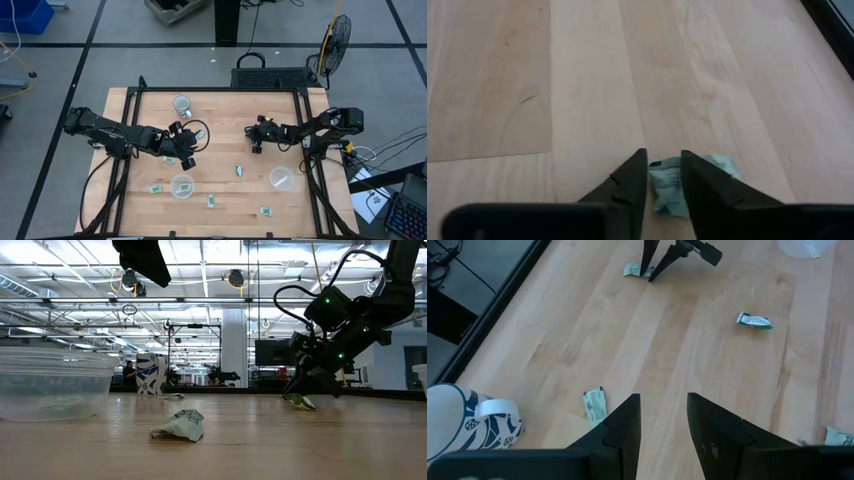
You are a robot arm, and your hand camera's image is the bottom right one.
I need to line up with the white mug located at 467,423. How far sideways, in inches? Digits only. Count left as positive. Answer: 7.8
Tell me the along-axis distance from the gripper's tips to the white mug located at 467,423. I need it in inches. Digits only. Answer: 3.7
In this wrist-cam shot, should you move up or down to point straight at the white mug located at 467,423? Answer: down
